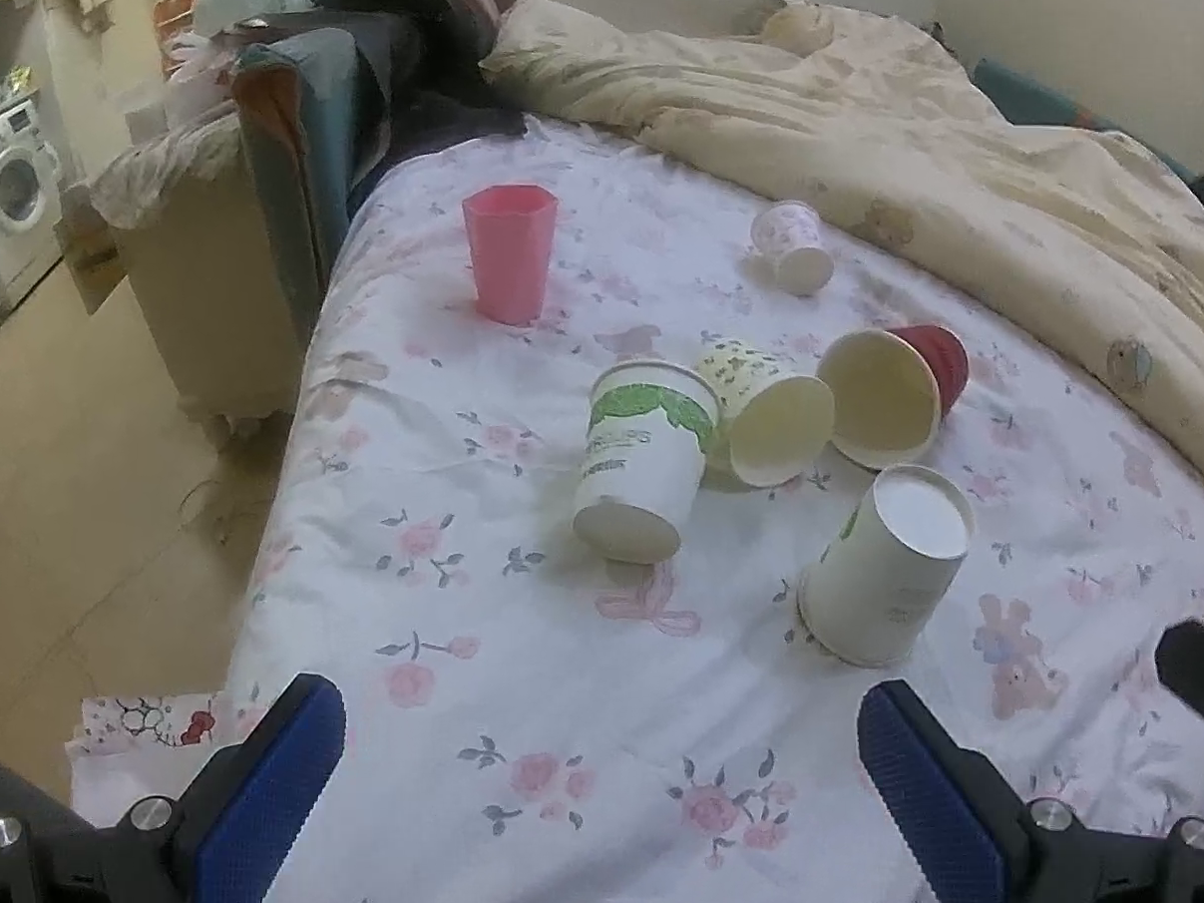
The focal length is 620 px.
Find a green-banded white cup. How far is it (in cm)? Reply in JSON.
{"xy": [641, 473], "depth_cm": 27.2}
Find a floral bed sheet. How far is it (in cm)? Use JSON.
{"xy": [557, 765], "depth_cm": 22.6}
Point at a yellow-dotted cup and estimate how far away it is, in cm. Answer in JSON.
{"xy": [764, 427], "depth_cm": 32.2}
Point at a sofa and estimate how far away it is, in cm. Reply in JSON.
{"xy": [276, 138], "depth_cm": 41.8}
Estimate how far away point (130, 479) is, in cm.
95.9
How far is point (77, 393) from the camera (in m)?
1.14
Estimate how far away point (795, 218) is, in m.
0.49
